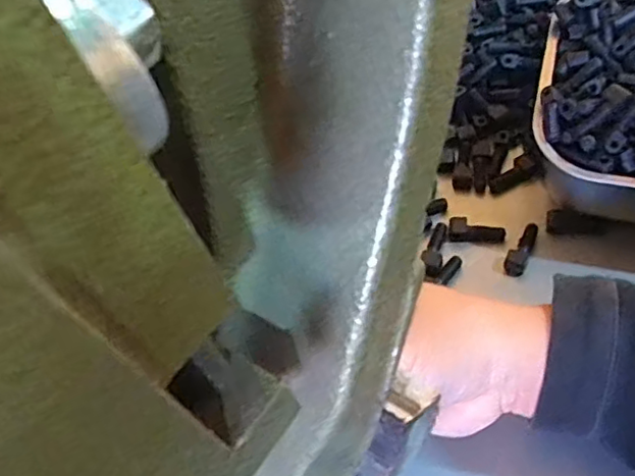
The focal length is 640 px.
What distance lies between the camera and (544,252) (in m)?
0.390

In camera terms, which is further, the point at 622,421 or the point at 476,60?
the point at 476,60

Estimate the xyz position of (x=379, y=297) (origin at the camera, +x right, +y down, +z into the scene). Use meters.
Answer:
(0.012, 0.011, 0.123)

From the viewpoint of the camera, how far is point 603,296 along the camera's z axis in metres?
0.271

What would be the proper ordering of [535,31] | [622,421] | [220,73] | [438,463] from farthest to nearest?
[535,31] → [438,463] → [622,421] → [220,73]

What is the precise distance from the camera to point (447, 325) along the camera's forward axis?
10.30 inches

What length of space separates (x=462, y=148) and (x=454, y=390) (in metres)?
0.219

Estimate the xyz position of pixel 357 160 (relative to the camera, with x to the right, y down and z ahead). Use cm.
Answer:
(0.7, -1.4, 11.5)

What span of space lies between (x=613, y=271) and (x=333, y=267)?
0.997 ft

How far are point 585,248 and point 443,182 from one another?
0.339 feet

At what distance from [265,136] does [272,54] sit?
0.015m

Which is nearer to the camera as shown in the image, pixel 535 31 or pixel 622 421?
pixel 622 421

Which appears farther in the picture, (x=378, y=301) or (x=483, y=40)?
(x=483, y=40)

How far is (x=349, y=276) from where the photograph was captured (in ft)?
0.403

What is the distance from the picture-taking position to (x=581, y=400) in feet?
0.866

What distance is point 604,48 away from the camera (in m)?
0.365

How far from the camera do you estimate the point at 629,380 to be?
0.252m

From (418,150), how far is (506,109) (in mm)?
343

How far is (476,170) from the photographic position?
1.383ft

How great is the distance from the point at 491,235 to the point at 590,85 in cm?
10.8

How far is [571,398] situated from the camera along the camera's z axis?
0.870 feet

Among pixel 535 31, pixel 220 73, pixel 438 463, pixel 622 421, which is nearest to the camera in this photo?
pixel 220 73

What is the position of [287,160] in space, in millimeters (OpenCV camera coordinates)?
(-5, -14, 123)
